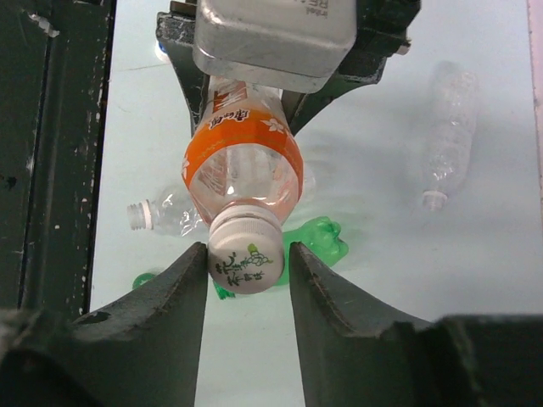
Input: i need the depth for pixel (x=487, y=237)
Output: 23.5 in
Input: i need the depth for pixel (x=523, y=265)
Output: 24.5 in
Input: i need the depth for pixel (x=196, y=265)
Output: 4.5 in
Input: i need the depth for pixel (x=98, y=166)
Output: 15.5 in
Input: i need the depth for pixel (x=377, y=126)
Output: 21.2 in
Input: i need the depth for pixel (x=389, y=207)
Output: 20.9 in
